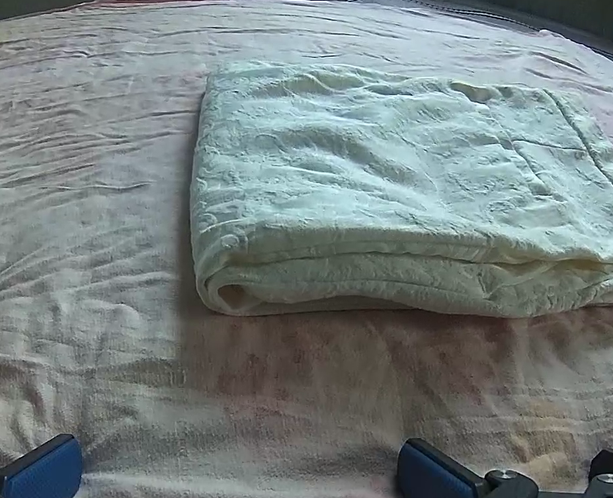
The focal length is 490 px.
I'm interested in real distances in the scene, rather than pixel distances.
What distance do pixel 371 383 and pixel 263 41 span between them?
0.440 meters

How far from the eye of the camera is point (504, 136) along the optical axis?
0.936 ft

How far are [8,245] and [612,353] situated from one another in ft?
0.906

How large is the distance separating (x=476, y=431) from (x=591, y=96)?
57.5cm

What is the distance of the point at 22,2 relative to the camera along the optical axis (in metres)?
1.225

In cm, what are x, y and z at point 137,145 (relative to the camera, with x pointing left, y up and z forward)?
(9.9, 6.4, 28.1)

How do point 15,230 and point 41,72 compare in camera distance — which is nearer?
point 15,230

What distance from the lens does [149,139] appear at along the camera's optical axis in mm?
290

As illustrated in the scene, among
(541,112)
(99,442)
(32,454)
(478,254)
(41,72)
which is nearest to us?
(32,454)

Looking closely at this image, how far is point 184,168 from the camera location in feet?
0.858

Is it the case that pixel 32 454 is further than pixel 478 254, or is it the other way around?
pixel 478 254

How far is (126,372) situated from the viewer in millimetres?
153

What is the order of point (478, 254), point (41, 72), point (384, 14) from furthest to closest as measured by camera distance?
1. point (384, 14)
2. point (41, 72)
3. point (478, 254)

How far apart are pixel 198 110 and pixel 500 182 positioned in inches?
7.97

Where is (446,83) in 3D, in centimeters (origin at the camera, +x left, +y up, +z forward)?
(-10.2, 12.1, 33.2)

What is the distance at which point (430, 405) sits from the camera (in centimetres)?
15.8

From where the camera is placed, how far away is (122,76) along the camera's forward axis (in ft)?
1.285

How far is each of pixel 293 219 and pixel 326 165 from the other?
6.7 centimetres

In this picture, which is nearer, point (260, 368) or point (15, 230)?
point (260, 368)

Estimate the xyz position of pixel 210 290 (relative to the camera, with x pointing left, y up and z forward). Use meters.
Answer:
(0.033, -0.014, 0.167)

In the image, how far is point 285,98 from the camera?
291 mm

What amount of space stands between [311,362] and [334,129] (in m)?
0.134

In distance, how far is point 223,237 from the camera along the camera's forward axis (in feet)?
0.557
